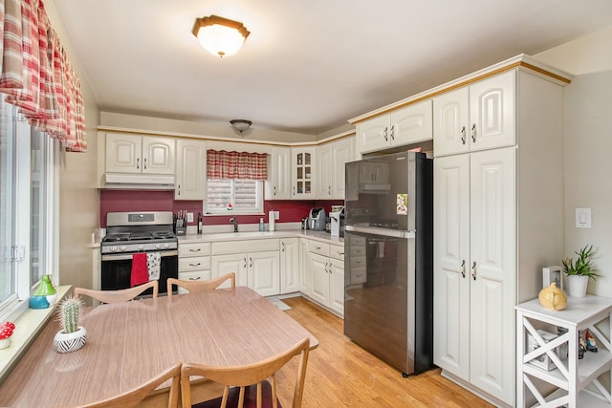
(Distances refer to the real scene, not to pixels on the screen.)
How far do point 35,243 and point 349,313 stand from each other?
241cm

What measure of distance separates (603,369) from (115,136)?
4641mm

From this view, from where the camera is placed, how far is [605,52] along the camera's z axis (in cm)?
204

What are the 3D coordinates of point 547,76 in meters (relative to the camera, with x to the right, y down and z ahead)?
(1.55, -0.82, 2.09)

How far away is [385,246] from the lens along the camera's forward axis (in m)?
2.58

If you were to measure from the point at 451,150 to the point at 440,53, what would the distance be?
0.74 metres

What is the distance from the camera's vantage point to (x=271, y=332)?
1489mm

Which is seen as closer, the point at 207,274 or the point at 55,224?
the point at 55,224

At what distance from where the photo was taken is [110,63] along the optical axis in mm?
2611

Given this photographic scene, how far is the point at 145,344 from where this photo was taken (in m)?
1.36

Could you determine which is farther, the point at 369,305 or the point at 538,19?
the point at 369,305

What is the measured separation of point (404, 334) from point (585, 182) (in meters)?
1.59

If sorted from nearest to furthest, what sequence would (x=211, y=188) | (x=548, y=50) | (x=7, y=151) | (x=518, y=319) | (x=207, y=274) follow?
(x=7, y=151), (x=518, y=319), (x=548, y=50), (x=207, y=274), (x=211, y=188)

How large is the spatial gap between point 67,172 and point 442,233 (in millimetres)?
2677

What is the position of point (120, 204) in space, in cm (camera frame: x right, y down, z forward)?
(-226, 0, 395)

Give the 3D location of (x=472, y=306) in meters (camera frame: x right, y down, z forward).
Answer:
(1.13, 0.69, 2.19)

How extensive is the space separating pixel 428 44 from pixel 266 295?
3.26m

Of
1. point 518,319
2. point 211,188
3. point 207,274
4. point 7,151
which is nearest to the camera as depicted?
point 7,151

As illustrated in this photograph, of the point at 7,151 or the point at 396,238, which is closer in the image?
the point at 7,151

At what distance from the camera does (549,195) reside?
2.13 meters

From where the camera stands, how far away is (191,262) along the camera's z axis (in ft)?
12.2

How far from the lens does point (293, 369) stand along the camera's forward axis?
258cm

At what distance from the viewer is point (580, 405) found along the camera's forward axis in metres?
2.03
